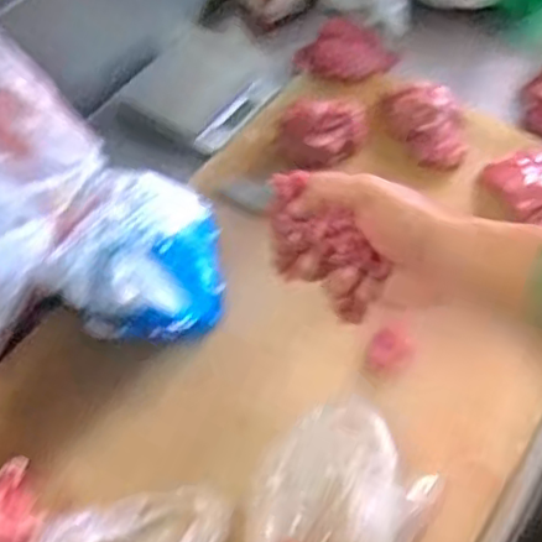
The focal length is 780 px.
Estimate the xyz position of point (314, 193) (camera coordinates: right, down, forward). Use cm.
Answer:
(2.8, -4.9, 49.6)

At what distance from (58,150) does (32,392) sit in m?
0.190

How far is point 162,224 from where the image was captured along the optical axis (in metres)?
0.623

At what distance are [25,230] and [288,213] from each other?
231 mm

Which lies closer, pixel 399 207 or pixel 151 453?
pixel 399 207

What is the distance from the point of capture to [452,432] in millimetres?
549

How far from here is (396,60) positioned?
30.83 inches

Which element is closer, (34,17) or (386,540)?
(386,540)

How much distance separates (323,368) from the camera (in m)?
0.574

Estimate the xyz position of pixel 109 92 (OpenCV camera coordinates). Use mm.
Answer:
(-157, -175, 767)

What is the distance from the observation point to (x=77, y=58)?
745 millimetres

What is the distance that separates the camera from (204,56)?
82.0 cm

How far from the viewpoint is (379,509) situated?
493 millimetres

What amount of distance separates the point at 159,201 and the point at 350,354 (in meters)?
0.205

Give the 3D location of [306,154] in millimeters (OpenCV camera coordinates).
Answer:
(31, -103, 683)

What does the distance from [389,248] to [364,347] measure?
0.374ft

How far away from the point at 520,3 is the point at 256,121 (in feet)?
1.083

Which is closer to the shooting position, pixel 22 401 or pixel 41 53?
pixel 22 401

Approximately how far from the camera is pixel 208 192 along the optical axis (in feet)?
2.264

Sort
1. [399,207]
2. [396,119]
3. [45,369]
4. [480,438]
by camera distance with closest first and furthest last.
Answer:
1. [399,207]
2. [480,438]
3. [45,369]
4. [396,119]

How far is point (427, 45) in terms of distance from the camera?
2.586 feet

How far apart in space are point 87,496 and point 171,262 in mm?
172

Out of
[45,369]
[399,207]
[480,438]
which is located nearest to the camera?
[399,207]
